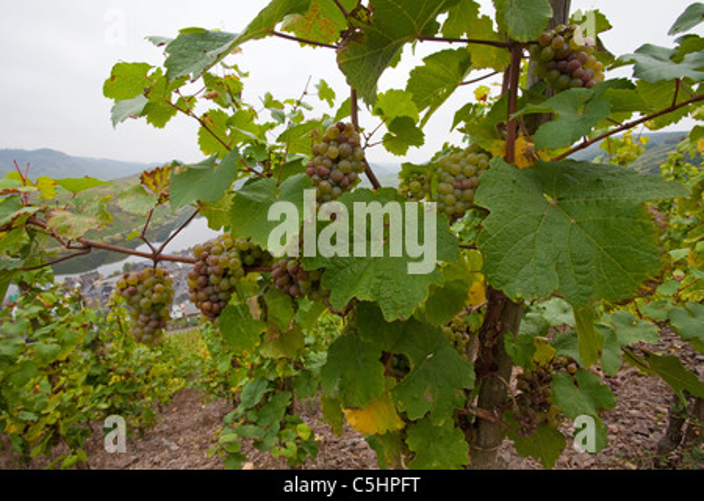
Is the vine leaf at pixel (570, 229)'s width bigger than 10 cm? (yes/no) -> Yes.
How big is the vine stem at pixel (513, 102) along its longest side? Use a full sentence. -> The object referred to as the vine stem at pixel (513, 102) is roughly 11.4 cm long.
What distance is the vine stem at pixel (513, 102) from the camera at? Use a full sentence. -> The distance between the lens and the vine stem at pixel (513, 102) is 41.5 cm.
ok so the bunch of grapes at pixel (221, 271) and the vine leaf at pixel (570, 229), which one is further away from the camera in this shot
Use a full sentence. -> Between the vine leaf at pixel (570, 229) and the bunch of grapes at pixel (221, 271), the one that lies farther from the camera is the bunch of grapes.
